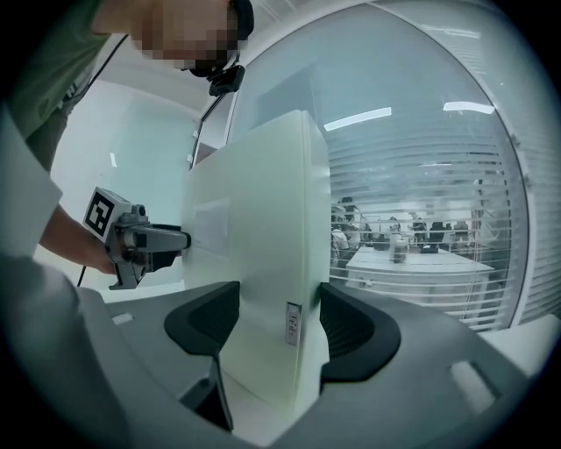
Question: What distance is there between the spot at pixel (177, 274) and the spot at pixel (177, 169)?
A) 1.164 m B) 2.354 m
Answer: A)

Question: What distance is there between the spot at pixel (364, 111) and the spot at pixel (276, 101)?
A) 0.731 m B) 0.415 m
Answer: B)

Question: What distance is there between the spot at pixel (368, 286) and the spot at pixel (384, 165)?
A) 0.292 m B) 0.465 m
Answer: A)

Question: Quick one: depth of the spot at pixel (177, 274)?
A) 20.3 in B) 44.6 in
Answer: B)

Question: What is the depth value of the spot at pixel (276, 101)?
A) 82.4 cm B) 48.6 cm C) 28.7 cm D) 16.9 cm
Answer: B)

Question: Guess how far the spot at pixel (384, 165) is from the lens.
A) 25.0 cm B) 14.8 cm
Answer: A)

